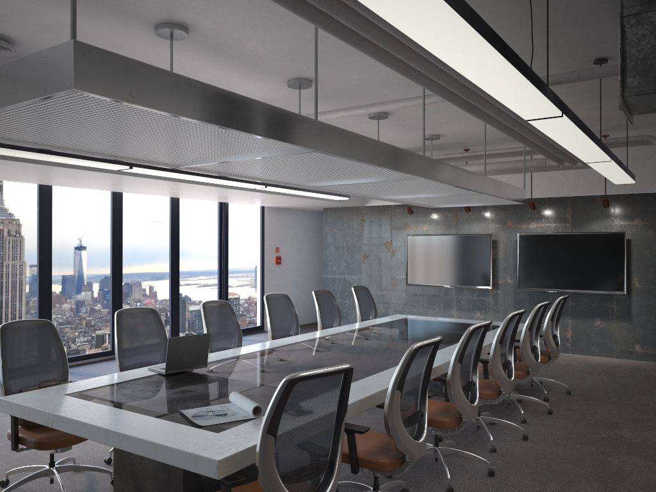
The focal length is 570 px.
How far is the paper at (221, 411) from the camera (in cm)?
322.1
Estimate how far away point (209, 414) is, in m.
3.122
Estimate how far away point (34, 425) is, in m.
3.906
